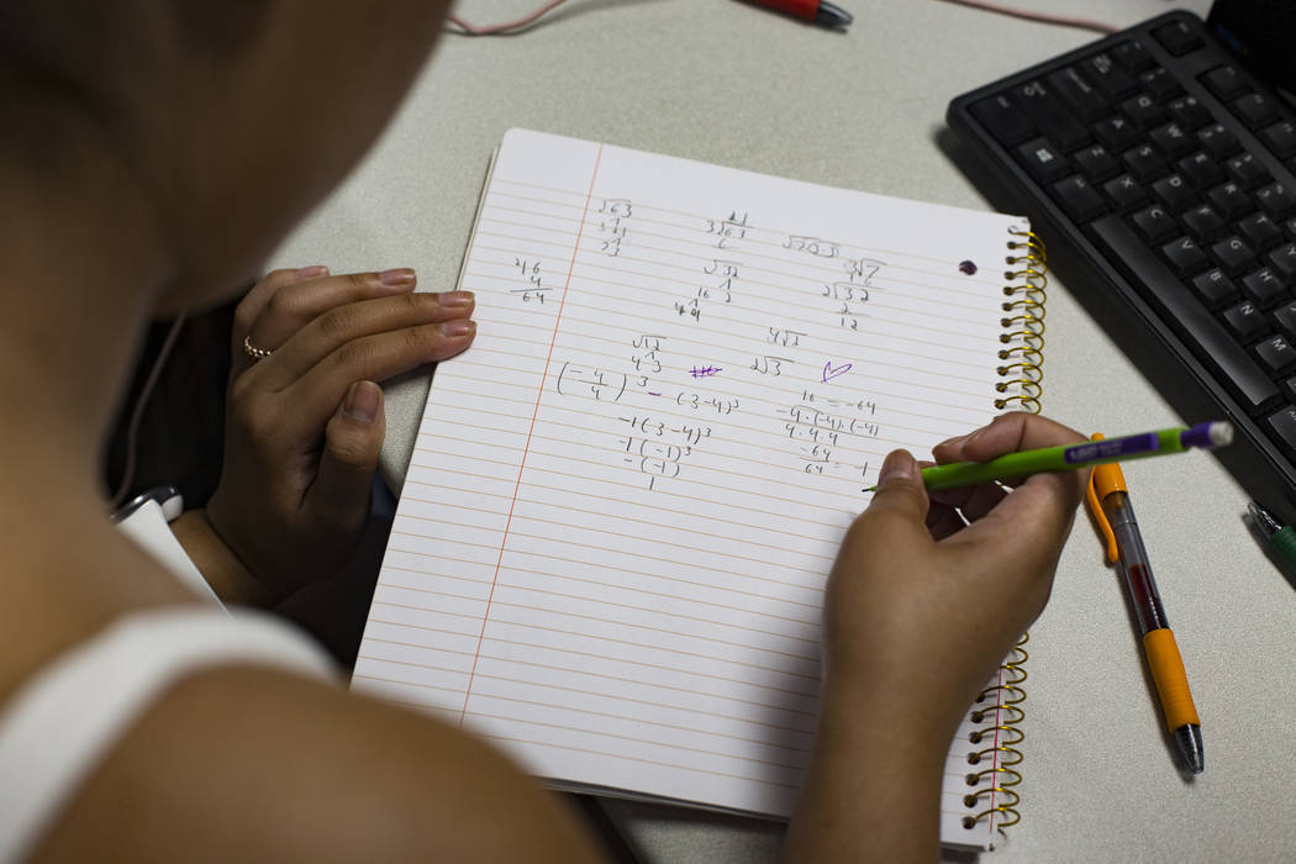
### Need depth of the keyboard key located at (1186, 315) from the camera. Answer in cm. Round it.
Roughly 53 cm.

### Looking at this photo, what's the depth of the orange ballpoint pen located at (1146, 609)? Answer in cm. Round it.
Roughly 49 cm.

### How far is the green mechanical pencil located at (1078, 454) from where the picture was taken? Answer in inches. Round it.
Roughly 17 in.

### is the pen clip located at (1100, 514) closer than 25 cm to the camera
No.

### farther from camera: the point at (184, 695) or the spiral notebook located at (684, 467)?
The spiral notebook located at (684, 467).

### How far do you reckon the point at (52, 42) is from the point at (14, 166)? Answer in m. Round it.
Roughly 0.03 m.

